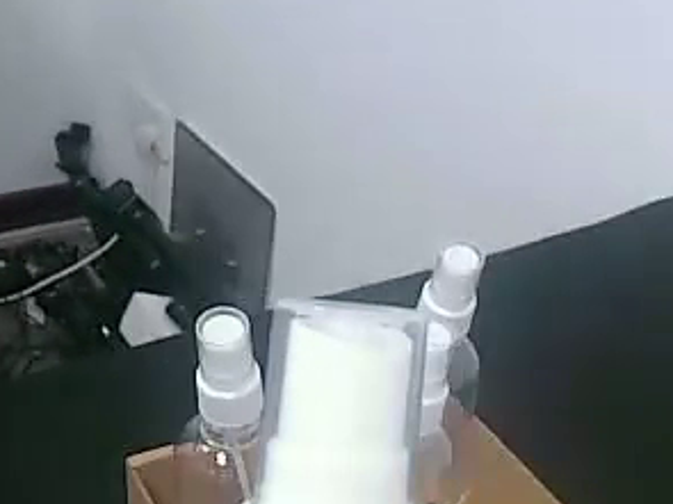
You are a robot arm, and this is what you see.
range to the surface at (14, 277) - 1.824 metres
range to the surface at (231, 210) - 1.598 metres
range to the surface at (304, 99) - 1.343 metres
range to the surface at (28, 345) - 1.721 metres
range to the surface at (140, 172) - 1.890 metres
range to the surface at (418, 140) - 1.150 metres
